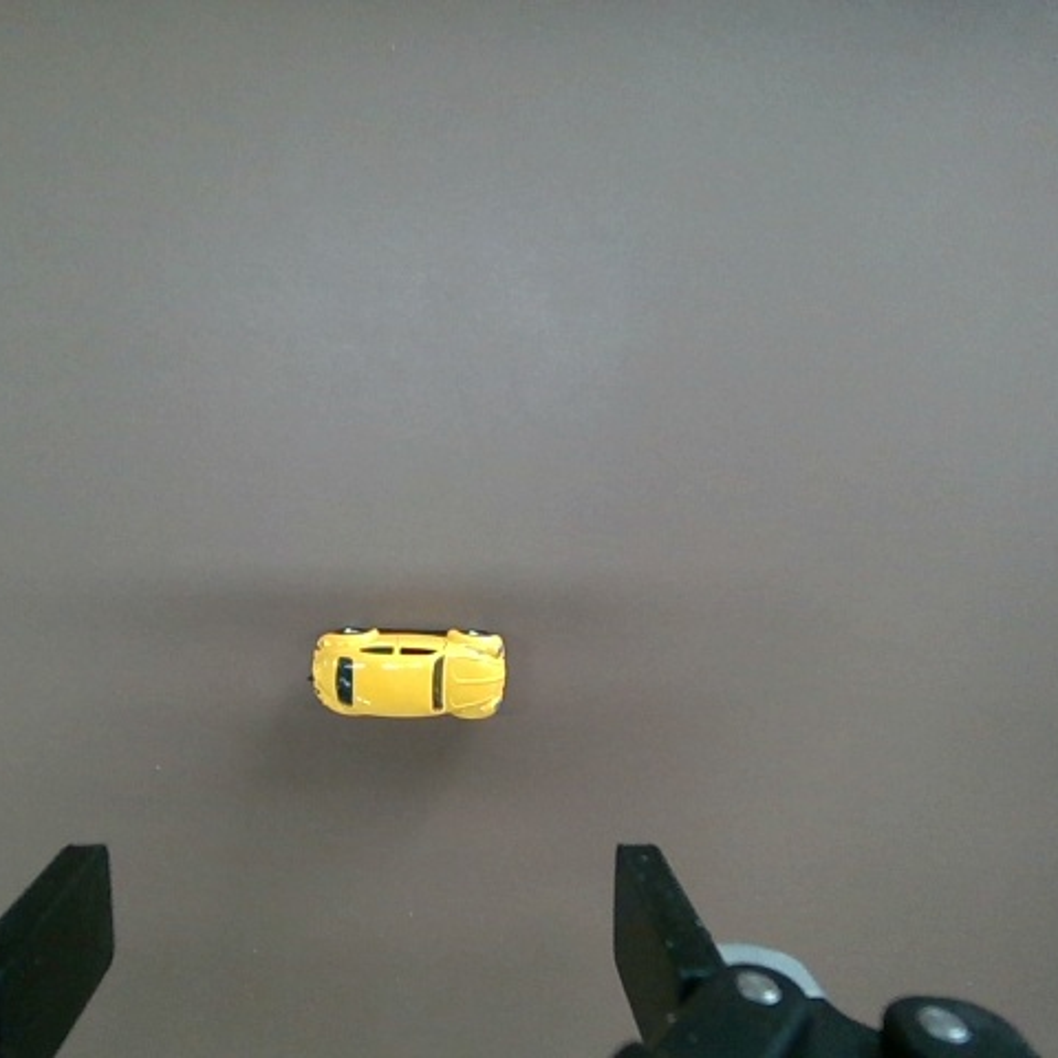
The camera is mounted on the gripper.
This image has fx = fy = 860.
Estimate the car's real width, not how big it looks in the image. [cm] roughly 4.6 centimeters
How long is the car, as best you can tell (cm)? I make the car about 10.5 centimeters.
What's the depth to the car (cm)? 44.6 centimeters or so.
